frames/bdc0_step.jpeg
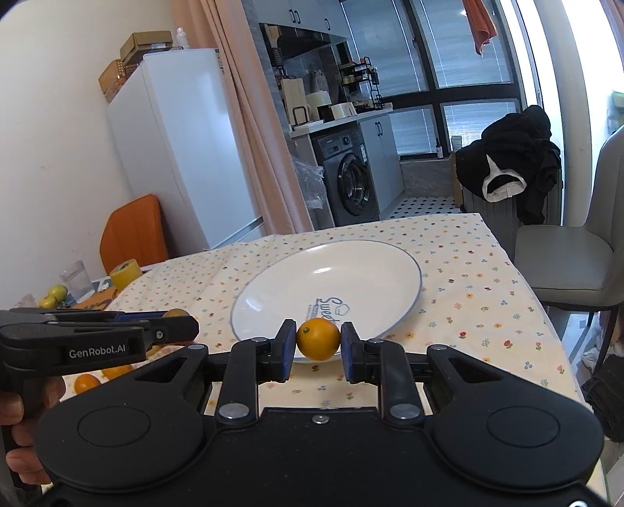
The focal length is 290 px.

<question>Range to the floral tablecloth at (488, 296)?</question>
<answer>10.5 inches</answer>
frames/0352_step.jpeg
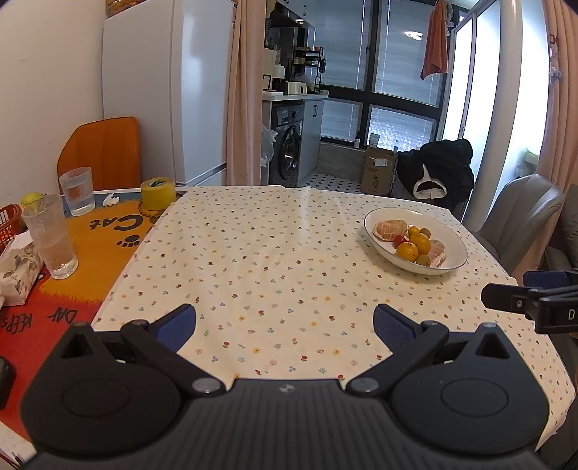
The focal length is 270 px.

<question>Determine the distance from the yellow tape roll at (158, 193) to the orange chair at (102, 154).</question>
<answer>28.4 inches</answer>
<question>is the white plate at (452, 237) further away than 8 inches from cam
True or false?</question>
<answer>true</answer>
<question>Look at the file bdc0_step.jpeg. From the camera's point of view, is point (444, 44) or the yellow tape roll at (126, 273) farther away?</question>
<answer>point (444, 44)</answer>
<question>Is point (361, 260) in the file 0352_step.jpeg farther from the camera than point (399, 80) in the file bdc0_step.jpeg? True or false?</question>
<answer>false</answer>
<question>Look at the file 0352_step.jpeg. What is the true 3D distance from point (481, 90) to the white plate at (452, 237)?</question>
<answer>62.5 inches</answer>
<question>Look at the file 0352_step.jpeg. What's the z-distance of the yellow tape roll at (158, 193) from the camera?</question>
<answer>20.7 inches</answer>
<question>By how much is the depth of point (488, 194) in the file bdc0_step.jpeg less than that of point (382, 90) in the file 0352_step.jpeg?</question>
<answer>59.0 inches</answer>
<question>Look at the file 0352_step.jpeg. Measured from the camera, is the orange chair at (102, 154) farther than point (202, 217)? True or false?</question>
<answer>true</answer>
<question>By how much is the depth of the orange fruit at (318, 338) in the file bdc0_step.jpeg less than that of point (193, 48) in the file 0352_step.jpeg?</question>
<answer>27.4 inches</answer>
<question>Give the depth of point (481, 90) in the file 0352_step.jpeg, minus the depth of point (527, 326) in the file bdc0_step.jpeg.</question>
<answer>41.6 inches</answer>
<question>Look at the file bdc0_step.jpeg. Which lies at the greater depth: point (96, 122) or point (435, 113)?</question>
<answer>point (435, 113)</answer>
